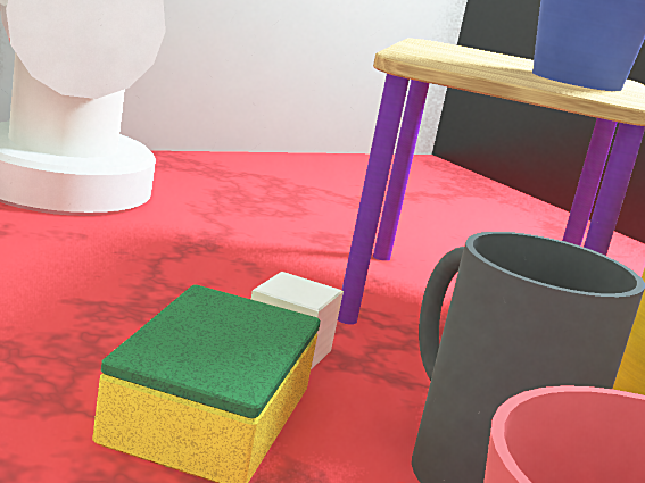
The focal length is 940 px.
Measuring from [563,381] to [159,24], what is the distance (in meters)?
0.388

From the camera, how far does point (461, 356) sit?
379 millimetres

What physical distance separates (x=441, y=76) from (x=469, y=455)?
20.6 cm

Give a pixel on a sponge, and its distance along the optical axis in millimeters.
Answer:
[206,384], 366 millimeters

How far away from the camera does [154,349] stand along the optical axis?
38.6 centimetres

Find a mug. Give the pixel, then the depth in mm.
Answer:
(512, 342), 362 mm

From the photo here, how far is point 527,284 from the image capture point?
0.355m

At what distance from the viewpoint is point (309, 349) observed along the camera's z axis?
44.0 cm

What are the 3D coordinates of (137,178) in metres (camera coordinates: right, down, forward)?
(-0.132, -0.045, 0.668)

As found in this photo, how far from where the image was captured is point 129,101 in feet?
2.712

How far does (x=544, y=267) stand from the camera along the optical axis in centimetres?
42.0

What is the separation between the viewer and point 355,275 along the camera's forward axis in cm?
54.4

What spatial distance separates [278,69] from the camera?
90.8cm

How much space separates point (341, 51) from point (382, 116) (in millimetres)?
445

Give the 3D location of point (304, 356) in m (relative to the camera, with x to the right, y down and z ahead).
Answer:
(-0.008, 0.052, 0.429)
